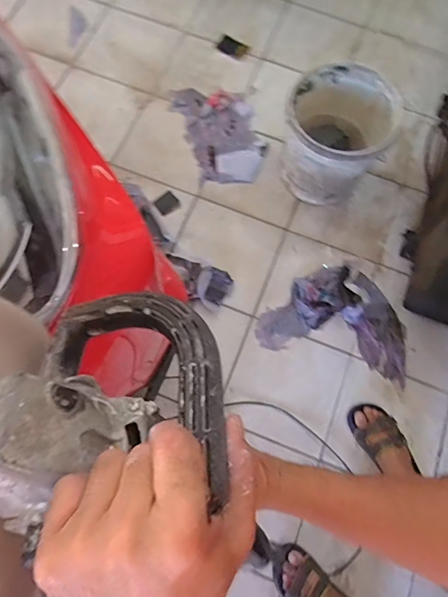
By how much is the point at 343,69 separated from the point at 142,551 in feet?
4.23

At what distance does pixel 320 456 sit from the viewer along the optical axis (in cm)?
120.4

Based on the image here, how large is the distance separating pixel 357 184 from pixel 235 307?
57.6 centimetres

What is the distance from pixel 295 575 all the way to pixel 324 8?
75.74 inches

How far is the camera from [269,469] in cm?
40.8

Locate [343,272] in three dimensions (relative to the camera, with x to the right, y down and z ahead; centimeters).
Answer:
(35.0, -7.8, 130.4)

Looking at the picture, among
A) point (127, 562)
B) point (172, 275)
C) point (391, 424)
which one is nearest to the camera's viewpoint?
point (127, 562)

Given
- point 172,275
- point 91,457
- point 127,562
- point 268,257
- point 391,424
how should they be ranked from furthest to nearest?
point 268,257 → point 391,424 → point 172,275 → point 91,457 → point 127,562

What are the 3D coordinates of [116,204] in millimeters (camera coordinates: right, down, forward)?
(-138, -122, 575)

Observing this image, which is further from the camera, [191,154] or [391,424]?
[191,154]

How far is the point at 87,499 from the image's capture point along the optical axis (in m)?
0.25

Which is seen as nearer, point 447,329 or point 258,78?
point 447,329

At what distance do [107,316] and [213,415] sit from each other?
133mm

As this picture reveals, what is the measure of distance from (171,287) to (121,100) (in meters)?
0.89

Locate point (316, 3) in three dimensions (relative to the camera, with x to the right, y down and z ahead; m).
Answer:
(0.368, -1.175, 1.721)

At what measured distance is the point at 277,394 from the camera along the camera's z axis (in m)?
1.24

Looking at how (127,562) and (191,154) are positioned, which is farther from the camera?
(191,154)

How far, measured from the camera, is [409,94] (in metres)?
1.61

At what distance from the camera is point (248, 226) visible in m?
1.38

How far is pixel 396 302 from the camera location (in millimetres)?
1302

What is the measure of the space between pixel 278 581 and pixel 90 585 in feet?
3.44

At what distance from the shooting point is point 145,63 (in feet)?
4.87

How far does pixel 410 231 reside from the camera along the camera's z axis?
4.519 feet
